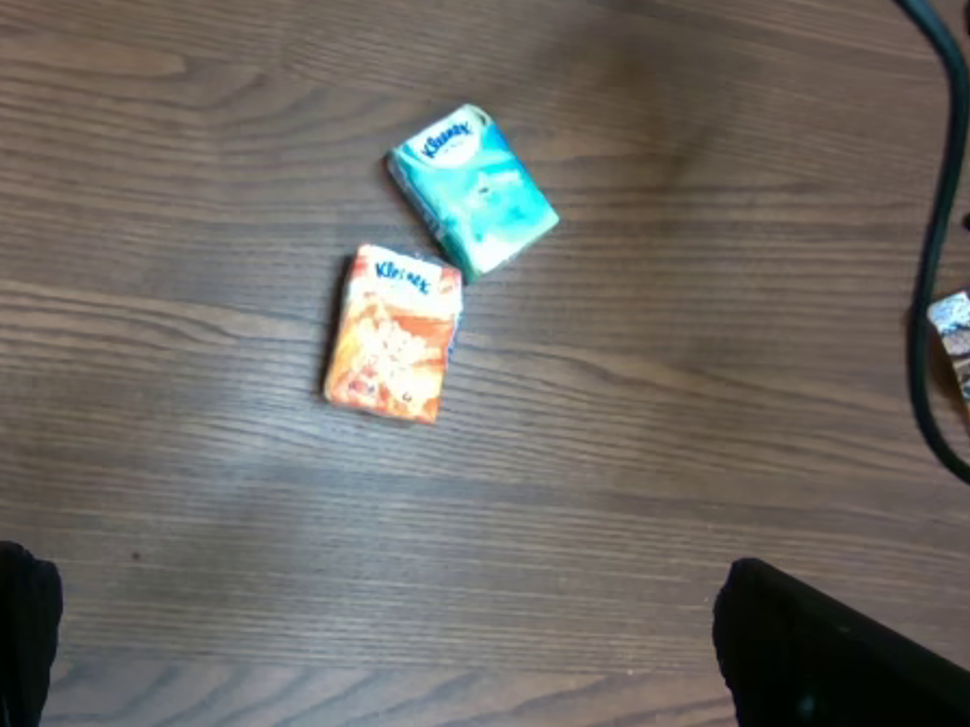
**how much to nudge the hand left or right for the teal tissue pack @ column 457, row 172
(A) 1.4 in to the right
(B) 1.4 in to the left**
A

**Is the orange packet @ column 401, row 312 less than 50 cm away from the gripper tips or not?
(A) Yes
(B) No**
A

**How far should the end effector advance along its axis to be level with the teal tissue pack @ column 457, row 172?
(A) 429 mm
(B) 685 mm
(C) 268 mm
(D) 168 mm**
C

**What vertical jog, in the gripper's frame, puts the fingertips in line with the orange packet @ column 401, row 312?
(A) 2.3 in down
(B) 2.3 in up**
A

